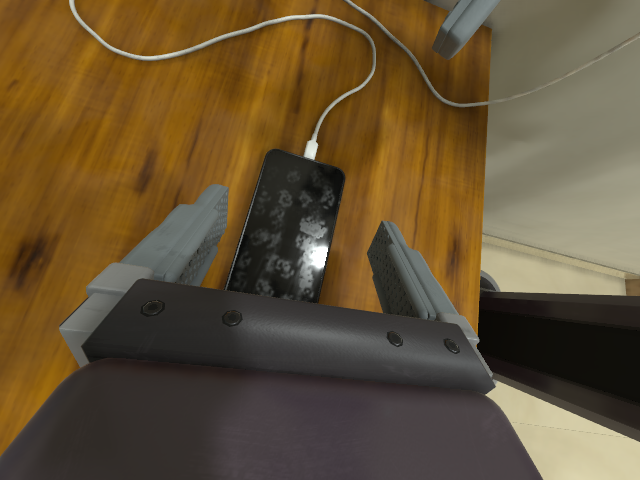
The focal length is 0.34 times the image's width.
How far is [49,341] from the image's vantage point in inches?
6.74

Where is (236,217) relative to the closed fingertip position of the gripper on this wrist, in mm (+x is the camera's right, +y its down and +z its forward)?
(-64, -9, 59)

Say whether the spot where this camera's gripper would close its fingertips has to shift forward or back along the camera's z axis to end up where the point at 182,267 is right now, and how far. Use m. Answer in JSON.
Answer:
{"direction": "back", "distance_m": 0.070}

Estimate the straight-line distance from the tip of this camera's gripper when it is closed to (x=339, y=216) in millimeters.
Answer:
83

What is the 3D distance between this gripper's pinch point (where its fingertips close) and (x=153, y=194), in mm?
143

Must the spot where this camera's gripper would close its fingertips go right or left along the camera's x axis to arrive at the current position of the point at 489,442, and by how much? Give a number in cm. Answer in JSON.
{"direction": "right", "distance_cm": 4.5}

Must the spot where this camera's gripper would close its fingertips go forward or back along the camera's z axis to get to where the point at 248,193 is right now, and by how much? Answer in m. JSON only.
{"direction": "forward", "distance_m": 0.065}

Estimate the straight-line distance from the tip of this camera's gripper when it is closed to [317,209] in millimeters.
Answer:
66

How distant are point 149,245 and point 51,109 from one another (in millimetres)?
229

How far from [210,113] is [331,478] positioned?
0.870 feet

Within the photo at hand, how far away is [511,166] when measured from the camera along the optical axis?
0.58 meters

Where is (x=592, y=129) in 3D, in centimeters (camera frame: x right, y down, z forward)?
(50.2, -20.4, 44.0)

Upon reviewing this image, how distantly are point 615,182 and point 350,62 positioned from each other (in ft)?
2.40

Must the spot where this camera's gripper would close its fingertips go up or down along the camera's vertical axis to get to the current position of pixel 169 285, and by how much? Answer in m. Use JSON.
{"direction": "down", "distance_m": 0.022}

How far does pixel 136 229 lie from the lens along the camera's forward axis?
0.20 m

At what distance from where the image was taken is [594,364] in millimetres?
460

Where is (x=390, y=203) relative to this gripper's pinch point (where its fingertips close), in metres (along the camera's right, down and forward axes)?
(0.082, -0.026, 0.090)

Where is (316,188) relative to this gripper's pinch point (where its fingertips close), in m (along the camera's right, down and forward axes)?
(0.007, -0.037, 0.067)

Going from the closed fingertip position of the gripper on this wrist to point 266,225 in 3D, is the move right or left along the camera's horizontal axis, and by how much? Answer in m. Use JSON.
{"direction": "left", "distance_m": 0.036}

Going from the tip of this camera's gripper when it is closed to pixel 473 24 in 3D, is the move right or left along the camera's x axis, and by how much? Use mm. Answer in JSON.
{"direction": "right", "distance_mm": 64}
